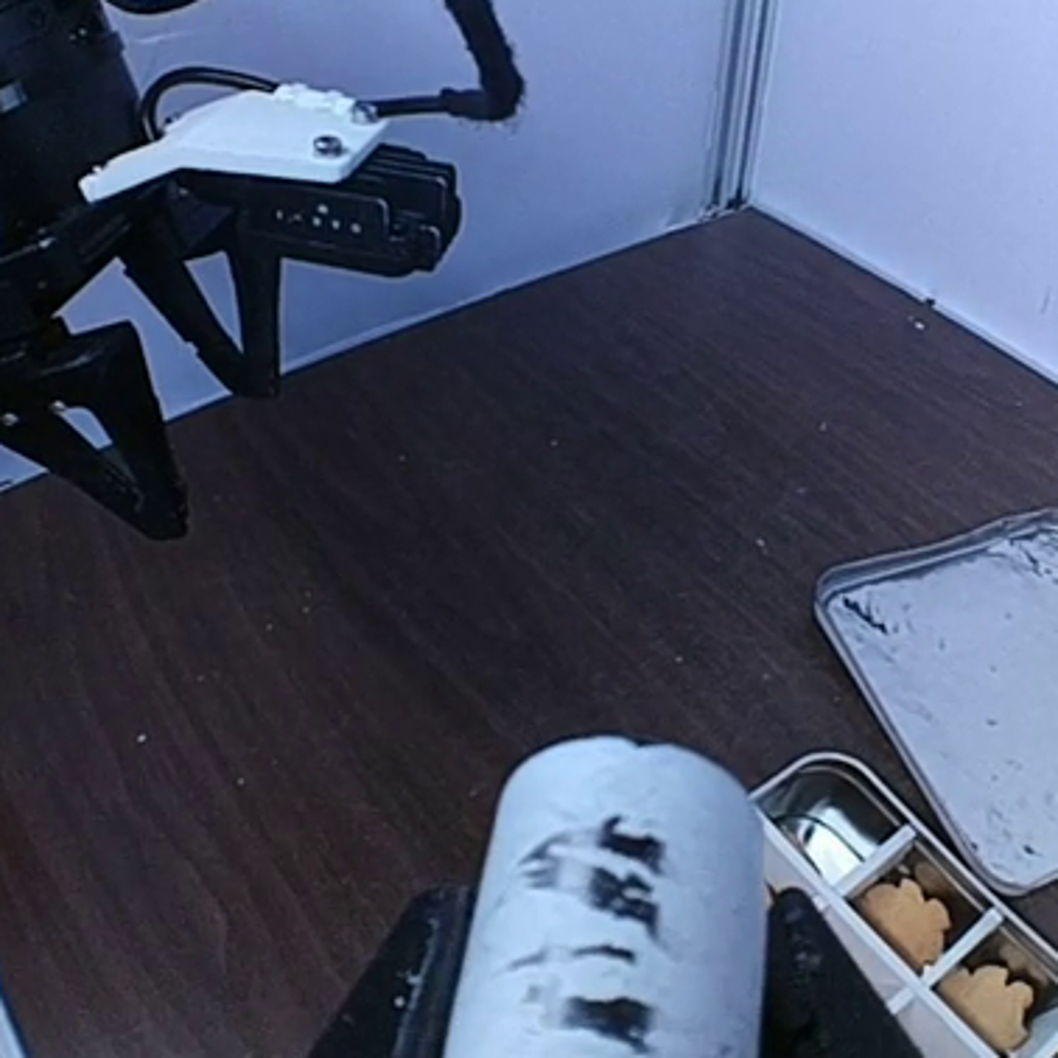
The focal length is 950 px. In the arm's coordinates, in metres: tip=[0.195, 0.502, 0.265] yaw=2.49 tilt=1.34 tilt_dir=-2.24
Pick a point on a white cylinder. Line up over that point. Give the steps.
White cylinder: at (614, 969)
Going straight down, the gripper lands at: (614, 932)
Offset right in the picture ≈ -0.002 m
Offset up in the picture ≈ -0.015 m
Picture right, in the arm's axes = (cos(yaw), sin(yaw)) = (cos(2.49), sin(2.49)) = (-0.795, 0.606)
Picture up, in the arm's axes = (-sin(yaw), cos(yaw)) = (-0.606, -0.795)
Move = offset right · picture right + offset up · picture up = -0.002 · (-0.795, 0.606) + (-0.015) · (-0.606, -0.795) = (0.011, 0.011) m
New position = tip + move = (0.195, 0.502) + (0.011, 0.011) = (0.206, 0.513) m
Distance to move = √(0.011² + 0.011²) = 0.016 m
Lined up before moving (within 0.02 m)? 0.016 < 0.02, so yes
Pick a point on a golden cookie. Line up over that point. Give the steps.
Golden cookie: at (911, 919)
Going straight down, the gripper lands at: (614, 932)
Offset right in the picture ≈ 0.123 m
Offset up in the picture ≈ 0.091 m
Picture right, in the arm's axes = (cos(yaw), sin(yaw)) = (cos(2.49), sin(2.49)) = (-0.795, 0.606)
Picture up, in the arm's axes = (-sin(yaw), cos(yaw)) = (-0.606, -0.795)
Move = offset right · picture right + offset up · picture up = 0.123 · (-0.795, 0.606) + 0.091 · (-0.606, -0.795) = (-0.153, 0.002) m
New position = tip + move = (0.195, 0.502) + (-0.153, 0.002) = (0.042, 0.504) m
Distance to move = √((-0.153)² + 0.002²) = 0.153 m
Lined up before moving (within 0.02 m)? 0.153 ≥ 0.02, so no
